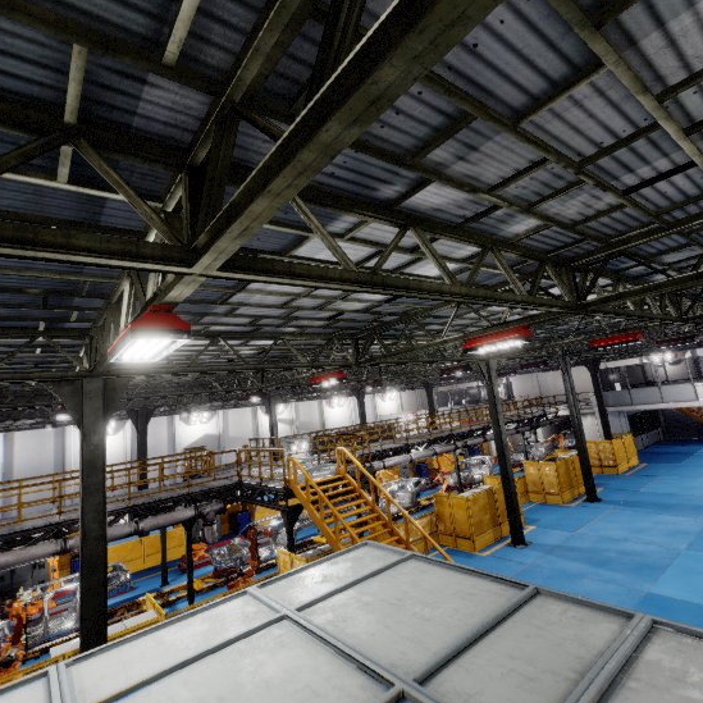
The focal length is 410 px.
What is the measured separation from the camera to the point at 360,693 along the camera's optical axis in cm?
333

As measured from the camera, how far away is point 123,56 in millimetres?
2690

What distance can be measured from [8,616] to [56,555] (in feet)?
5.54

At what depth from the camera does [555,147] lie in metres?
4.28

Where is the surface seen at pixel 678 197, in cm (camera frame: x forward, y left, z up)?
(588, -501, 237)

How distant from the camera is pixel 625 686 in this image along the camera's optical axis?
2936 millimetres

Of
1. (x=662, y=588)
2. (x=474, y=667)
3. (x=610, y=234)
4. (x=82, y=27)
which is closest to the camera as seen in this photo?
(x=82, y=27)

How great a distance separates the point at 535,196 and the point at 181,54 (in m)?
4.53

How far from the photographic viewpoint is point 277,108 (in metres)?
3.31

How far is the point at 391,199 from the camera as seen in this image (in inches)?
200

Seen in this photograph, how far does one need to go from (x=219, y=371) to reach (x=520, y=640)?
9.42m

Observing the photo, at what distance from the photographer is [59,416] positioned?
53.5 feet

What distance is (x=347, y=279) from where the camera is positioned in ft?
15.3

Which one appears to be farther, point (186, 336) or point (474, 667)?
point (186, 336)

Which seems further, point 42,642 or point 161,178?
point 42,642

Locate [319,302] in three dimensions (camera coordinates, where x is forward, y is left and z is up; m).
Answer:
(9.74, 0.73, 1.19)

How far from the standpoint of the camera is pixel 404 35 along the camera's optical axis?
155 cm

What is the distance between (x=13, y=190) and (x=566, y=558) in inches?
743

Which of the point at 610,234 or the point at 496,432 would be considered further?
the point at 496,432

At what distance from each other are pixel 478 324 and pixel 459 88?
42.6 feet

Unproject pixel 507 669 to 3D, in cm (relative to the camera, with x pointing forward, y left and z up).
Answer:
(332, -125, -250)

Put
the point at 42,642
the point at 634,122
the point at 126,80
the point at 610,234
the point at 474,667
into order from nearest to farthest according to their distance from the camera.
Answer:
the point at 126,80 < the point at 474,667 < the point at 634,122 < the point at 610,234 < the point at 42,642

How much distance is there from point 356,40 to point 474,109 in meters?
1.31
